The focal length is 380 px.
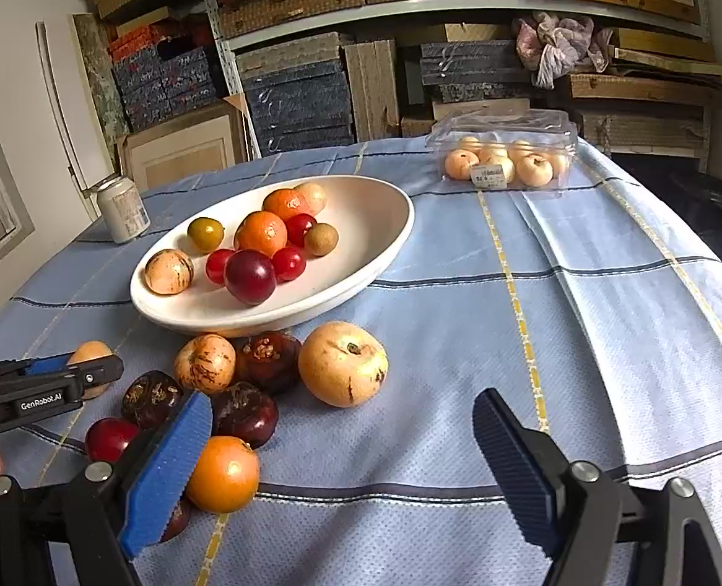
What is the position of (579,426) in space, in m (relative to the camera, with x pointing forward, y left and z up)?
(0.164, -0.113, -0.068)

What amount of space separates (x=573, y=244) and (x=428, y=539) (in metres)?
0.261

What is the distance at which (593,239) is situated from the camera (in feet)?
0.955

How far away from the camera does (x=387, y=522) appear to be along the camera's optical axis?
14.6 cm

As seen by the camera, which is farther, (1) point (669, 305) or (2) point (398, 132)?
(2) point (398, 132)

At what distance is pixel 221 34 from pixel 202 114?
1.075 ft

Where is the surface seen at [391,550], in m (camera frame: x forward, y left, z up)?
(0.135, -0.014, -0.110)

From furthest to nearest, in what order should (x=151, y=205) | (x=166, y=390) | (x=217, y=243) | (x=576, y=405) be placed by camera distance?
(x=151, y=205) → (x=217, y=243) → (x=166, y=390) → (x=576, y=405)

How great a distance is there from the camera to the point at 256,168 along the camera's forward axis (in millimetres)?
612

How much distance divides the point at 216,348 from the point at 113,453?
0.290 ft

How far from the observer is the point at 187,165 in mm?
1326

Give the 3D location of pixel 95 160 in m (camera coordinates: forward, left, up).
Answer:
(1.285, 1.143, 0.581)

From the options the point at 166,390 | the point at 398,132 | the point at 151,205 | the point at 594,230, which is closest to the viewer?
the point at 166,390

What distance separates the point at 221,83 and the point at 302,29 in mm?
419

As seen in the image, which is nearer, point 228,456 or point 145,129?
point 228,456

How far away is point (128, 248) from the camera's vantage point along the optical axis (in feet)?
1.496

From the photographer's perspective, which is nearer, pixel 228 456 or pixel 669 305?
pixel 228 456

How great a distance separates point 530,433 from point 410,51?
4.701 feet

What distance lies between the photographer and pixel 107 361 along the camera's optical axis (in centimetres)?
22.2

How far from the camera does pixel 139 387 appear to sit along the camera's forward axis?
0.206m

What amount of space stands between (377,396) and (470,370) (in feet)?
0.184

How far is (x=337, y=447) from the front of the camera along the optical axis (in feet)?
0.610

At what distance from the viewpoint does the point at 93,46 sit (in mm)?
1106
